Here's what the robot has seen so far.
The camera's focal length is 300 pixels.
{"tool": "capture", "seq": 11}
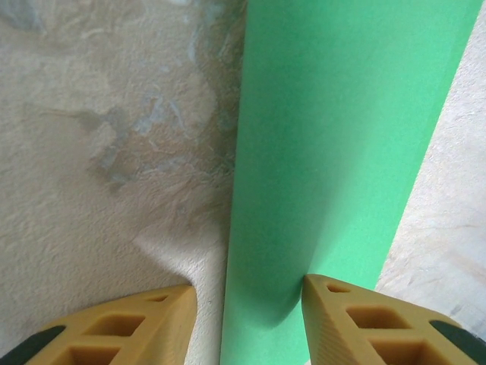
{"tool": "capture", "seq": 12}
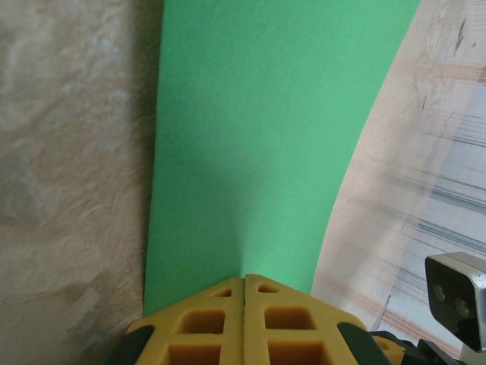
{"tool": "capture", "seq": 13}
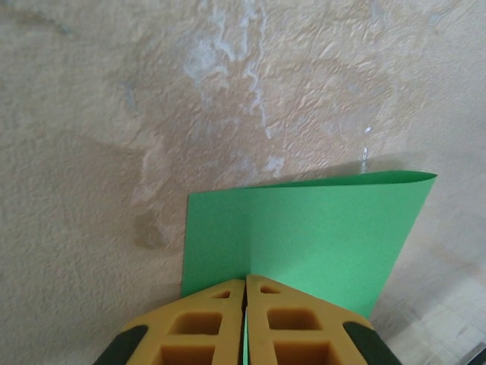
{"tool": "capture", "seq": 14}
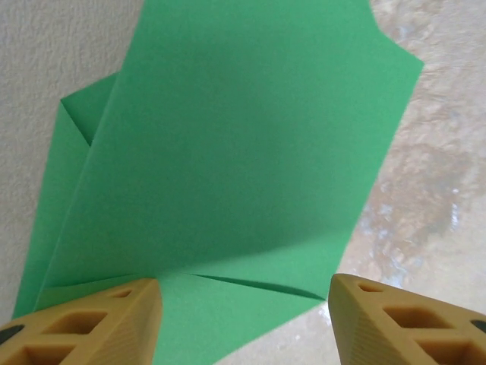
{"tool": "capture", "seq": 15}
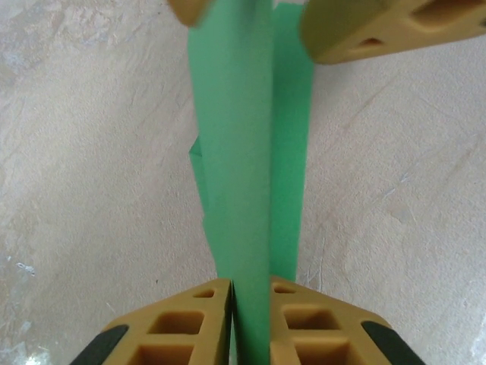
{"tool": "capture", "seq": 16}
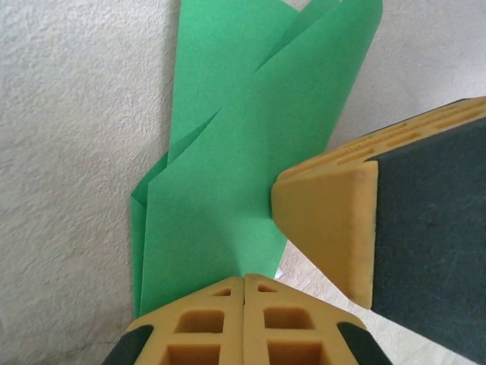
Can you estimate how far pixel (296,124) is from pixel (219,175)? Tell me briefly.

distance from pixel (219,175) to pixel (296,124) is roughly 33 millimeters

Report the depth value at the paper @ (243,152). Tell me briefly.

Measured from the camera, the paper @ (243,152) is 88 millimeters away.

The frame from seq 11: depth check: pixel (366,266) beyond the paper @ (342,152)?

yes

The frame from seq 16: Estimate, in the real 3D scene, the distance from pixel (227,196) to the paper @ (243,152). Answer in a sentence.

The estimated distance from the paper @ (243,152) to pixel (227,196) is 14 millimeters.

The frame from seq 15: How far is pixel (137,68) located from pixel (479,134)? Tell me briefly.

distance from pixel (137,68) to pixel (479,134) is roughly 170 millimeters

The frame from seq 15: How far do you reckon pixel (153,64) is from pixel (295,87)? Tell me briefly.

The distance from pixel (153,64) to pixel (295,87) is 82 millimeters.

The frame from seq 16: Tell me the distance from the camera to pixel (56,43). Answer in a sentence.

The estimated depth of pixel (56,43) from the camera is 63 millimeters.

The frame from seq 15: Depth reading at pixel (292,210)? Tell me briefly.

The camera is separated from pixel (292,210) by 123 millimeters.

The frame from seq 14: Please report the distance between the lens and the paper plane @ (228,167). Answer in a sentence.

The camera's distance to the paper plane @ (228,167) comes out to 92 millimeters.

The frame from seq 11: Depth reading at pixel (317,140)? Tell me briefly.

The distance between the lens and pixel (317,140) is 79 millimeters.

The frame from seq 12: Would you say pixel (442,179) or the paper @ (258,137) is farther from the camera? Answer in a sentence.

Of the pair pixel (442,179) and the paper @ (258,137), the one farther out is pixel (442,179).

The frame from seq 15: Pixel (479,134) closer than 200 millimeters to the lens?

yes

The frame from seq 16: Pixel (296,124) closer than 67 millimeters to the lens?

no

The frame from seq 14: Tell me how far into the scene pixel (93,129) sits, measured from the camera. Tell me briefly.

From the lens, pixel (93,129) is about 82 millimeters away.

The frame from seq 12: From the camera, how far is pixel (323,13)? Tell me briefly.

In camera coordinates, pixel (323,13) has a depth of 78 millimeters.

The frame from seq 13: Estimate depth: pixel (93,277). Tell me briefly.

The camera depth at pixel (93,277) is 65 millimeters.

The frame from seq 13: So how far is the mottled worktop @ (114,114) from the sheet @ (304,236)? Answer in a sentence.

The segment joining the mottled worktop @ (114,114) and the sheet @ (304,236) has a length of 67 millimeters.

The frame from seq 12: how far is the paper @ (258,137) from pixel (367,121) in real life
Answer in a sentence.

The direct distance between pixel (367,121) and the paper @ (258,137) works out to 84 millimeters.

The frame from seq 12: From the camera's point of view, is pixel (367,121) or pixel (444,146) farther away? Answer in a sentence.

Comparing pixel (444,146) with pixel (367,121), the object at greater depth is pixel (444,146).

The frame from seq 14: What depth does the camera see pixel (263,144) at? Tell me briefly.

In camera coordinates, pixel (263,144) has a depth of 94 millimeters.

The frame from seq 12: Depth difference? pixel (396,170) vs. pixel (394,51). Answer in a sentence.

From the camera, pixel (396,170) is more distant than pixel (394,51) by 96 millimeters.

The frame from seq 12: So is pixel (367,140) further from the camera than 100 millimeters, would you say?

yes

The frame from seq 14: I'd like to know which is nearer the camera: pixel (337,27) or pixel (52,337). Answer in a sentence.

From the camera's viewpoint, the closer of pixel (337,27) and pixel (52,337) is pixel (52,337).

